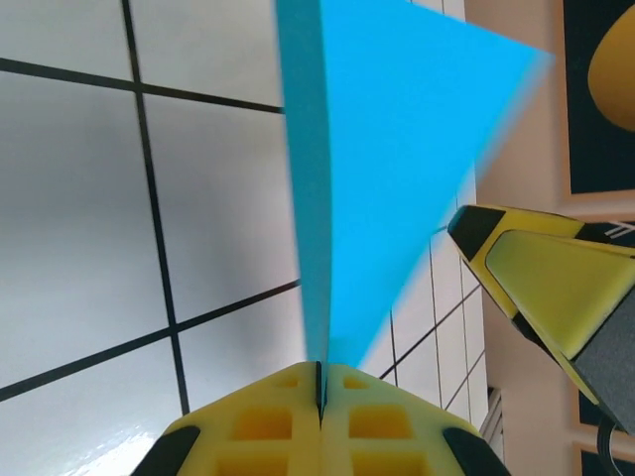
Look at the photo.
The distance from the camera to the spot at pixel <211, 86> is 18.5 cm.
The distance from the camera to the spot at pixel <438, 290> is 42.4 cm.
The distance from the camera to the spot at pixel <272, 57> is 21.9 cm.
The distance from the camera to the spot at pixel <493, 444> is 61.5 cm.
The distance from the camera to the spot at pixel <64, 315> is 13.3 cm.
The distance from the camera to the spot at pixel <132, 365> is 15.2 cm.
